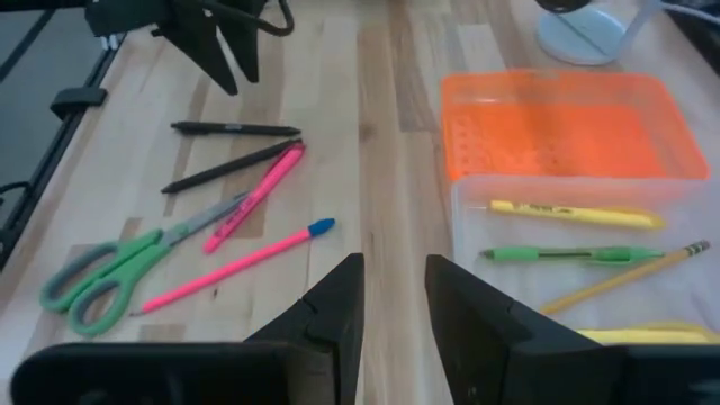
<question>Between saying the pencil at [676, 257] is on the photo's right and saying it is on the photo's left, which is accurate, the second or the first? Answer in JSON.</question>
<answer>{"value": "the first"}</answer>
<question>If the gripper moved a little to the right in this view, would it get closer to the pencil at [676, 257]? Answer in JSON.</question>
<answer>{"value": "yes"}</answer>
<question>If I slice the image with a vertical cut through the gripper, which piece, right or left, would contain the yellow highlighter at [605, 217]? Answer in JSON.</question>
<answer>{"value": "right"}</answer>
